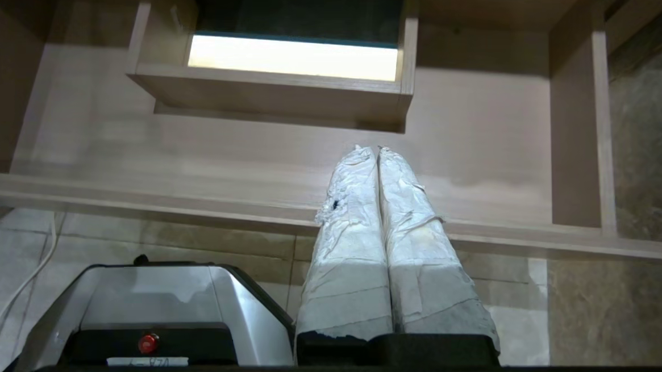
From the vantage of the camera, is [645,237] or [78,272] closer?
[645,237]

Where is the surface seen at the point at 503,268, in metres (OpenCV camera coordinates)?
(0.377, 0.180, 0.790)

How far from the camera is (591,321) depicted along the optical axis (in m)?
0.625

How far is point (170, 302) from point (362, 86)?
453 millimetres

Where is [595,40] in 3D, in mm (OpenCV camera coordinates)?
(372, -206, 498)

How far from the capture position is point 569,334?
2.246 feet

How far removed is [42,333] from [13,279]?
13.96 inches

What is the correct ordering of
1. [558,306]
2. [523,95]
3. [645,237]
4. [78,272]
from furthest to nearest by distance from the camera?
[78,272]
[558,306]
[523,95]
[645,237]

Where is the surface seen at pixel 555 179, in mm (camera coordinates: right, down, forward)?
(357, -10, 569)

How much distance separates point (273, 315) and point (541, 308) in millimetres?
565

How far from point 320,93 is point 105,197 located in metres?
0.299

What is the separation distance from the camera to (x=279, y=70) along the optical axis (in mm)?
680

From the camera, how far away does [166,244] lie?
33.22 inches

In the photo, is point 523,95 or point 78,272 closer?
point 523,95

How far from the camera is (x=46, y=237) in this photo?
2.829 ft

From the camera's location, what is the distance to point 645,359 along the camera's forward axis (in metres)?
0.507

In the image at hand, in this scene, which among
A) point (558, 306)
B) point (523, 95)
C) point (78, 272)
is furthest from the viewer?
point (78, 272)

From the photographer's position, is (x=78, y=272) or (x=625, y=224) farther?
(x=78, y=272)

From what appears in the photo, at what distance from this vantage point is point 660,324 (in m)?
0.486

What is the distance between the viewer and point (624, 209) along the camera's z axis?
0.570m

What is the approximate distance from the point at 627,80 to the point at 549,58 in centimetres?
12.5

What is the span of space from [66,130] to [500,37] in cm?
77.3

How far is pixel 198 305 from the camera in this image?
1.971ft
